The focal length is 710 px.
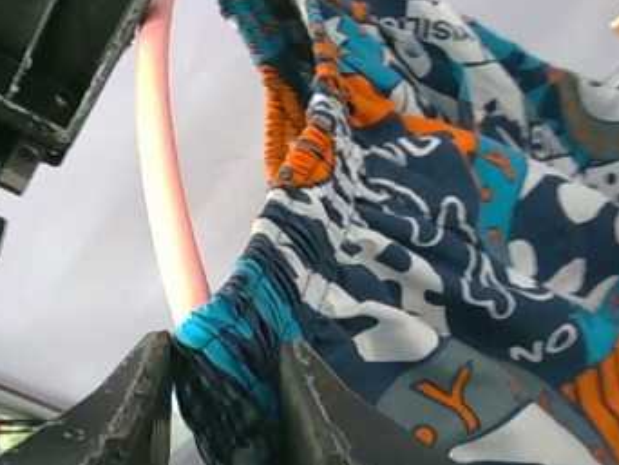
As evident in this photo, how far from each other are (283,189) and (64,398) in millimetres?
788

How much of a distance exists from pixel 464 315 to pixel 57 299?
0.651 m

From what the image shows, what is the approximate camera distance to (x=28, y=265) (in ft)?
2.427

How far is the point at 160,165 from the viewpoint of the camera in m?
0.170

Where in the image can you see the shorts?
[457,246]

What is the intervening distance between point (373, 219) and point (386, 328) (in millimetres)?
38

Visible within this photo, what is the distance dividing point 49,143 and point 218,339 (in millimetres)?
121

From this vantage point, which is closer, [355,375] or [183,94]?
[355,375]

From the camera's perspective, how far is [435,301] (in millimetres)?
215

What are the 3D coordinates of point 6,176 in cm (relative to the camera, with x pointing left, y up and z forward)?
(9.9, 1.8, 22.2)

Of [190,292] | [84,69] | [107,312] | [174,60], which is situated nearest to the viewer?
[190,292]

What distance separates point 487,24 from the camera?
714 millimetres

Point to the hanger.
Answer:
(163, 156)

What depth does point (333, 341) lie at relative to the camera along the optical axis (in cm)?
17.6

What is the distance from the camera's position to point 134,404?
9.9cm

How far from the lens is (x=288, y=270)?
6.59 inches

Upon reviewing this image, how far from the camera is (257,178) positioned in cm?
75.6

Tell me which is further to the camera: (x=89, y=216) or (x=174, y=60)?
(x=89, y=216)

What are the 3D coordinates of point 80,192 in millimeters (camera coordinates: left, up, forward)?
(234, 41, 705)
